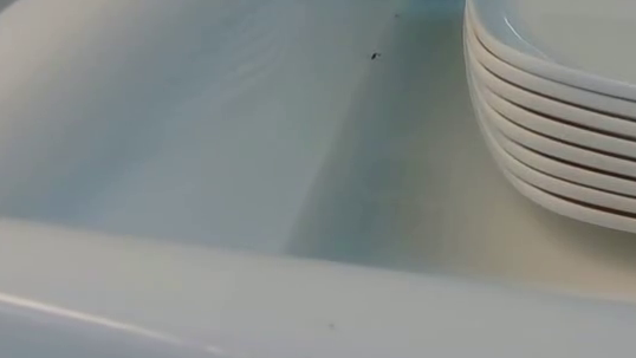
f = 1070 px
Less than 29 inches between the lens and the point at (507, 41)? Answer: Yes.
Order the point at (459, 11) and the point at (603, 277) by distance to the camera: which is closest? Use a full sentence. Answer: Between the point at (459, 11) and the point at (603, 277), the one more in the foreground is the point at (603, 277).
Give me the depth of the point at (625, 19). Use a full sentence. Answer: The camera sees the point at (625, 19) at a depth of 17 inches.
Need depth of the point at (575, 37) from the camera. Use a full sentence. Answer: The distance from the camera to the point at (575, 37) is 16 inches.
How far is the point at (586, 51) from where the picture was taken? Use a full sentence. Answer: The point at (586, 51) sits 16 inches from the camera.
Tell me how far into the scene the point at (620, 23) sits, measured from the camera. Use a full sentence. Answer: Seen from the camera, the point at (620, 23) lies at a depth of 17 inches.
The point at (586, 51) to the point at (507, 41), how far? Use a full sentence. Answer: A straight line from the point at (586, 51) to the point at (507, 41) would be 2 inches long.
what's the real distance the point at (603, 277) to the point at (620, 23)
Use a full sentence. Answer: A string stretched from the point at (603, 277) to the point at (620, 23) would measure 4 inches.
